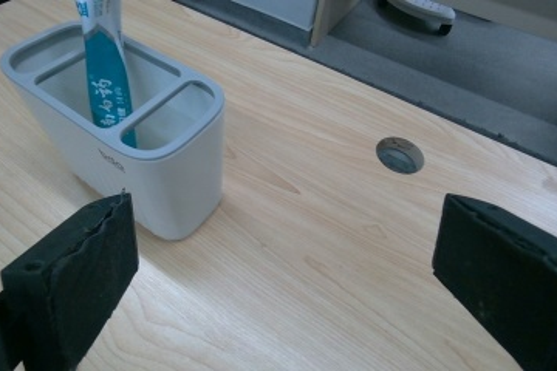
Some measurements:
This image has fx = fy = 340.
### how wide the small round grey cap at pixel <399, 152> is? Give it in millimeters.
49 millimeters.

### How far is the small round grey cap at pixel <399, 152> from where the picture was taken? Give it in millimeters.
350 millimeters.

### Estimate the camera's range to the tube at pixel <110, 65>. Give it in millimeters.
220 millimeters.

### Please tell me the depth of the holder at pixel <130, 130> as seen from the camera. Give it in millimeters.
210 millimeters.

